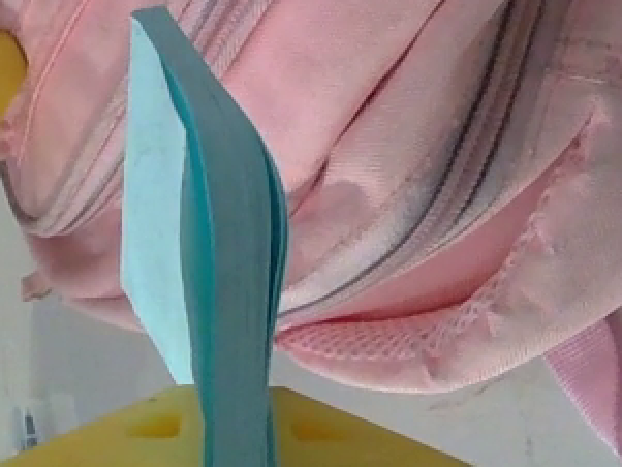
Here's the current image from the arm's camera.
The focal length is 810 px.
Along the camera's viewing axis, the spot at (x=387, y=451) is 3.1 in out.
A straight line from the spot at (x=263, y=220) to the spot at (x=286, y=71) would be 4.1 in long.
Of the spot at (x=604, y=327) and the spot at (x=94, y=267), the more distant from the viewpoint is the spot at (x=94, y=267).
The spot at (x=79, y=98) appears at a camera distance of 8.0 in.
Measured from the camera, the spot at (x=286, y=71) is 6.9 in away.
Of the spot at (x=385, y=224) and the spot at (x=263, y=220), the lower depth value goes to the spot at (x=263, y=220).
